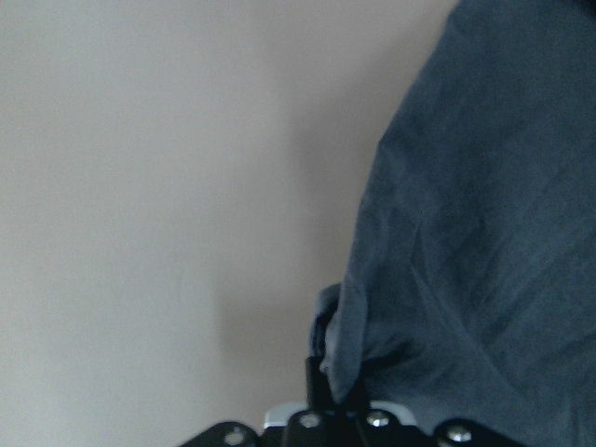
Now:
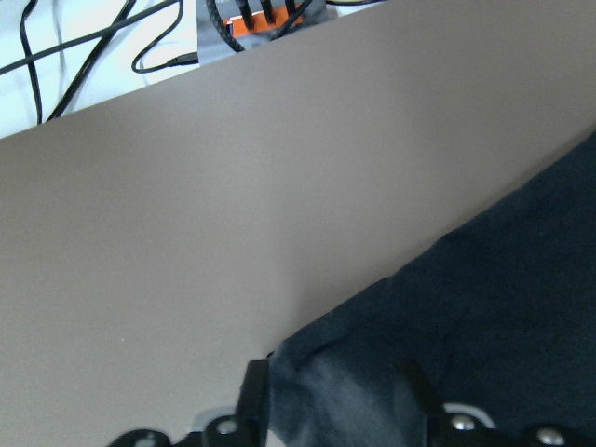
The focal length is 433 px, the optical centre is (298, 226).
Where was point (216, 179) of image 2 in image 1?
out of view
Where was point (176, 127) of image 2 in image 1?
out of view
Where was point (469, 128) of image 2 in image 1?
out of view
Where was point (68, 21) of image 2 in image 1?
out of view
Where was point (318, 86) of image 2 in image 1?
out of view
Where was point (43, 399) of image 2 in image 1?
out of view
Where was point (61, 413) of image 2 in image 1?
out of view
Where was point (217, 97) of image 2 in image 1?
out of view
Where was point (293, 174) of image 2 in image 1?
out of view
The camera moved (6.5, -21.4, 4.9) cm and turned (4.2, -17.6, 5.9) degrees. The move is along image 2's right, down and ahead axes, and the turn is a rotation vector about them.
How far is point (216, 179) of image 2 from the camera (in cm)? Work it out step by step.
In image 1: out of view, so can't triangulate
Estimated depth ≈ 23.0 cm
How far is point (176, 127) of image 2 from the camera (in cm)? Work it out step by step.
In image 1: out of view, so can't triangulate
Estimated depth ≈ 23.9 cm
